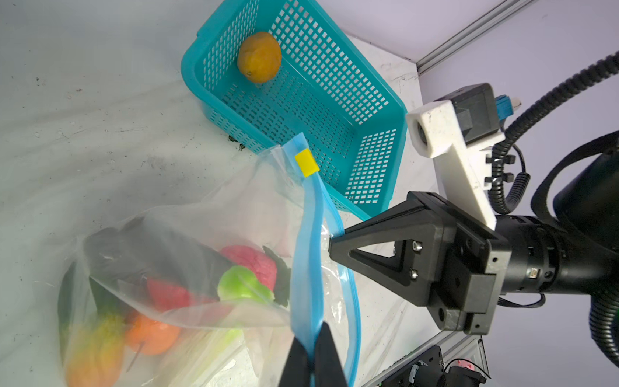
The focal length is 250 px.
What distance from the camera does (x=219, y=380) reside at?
33.2 centimetres

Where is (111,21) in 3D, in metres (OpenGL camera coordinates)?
(-0.265, 0.216, -0.342)

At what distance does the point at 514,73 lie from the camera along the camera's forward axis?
61.1 centimetres

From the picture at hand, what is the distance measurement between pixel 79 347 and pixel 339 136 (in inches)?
19.09

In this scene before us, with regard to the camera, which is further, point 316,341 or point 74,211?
point 74,211

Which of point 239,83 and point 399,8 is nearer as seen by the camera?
point 239,83

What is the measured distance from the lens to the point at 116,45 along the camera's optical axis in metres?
0.340

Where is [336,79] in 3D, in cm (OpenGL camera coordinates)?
(5.4, 20.9, -49.2)

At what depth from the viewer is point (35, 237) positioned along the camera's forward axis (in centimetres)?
26.9

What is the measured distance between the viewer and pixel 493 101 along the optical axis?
0.504 ft

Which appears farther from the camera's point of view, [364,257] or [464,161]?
[364,257]

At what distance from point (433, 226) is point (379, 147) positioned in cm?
35.6

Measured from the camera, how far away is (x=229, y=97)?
0.412 m

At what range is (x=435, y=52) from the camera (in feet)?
2.468

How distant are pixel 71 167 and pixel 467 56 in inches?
35.23

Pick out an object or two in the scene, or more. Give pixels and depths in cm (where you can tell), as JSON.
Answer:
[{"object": "yellow-orange mango", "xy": [260, 57], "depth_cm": 39.2}, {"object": "teal basket", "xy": [395, 105], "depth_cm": 49.3}, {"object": "dark eggplant", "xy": [150, 247]}]

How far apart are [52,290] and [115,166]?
140 mm

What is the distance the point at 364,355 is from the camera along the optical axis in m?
0.474
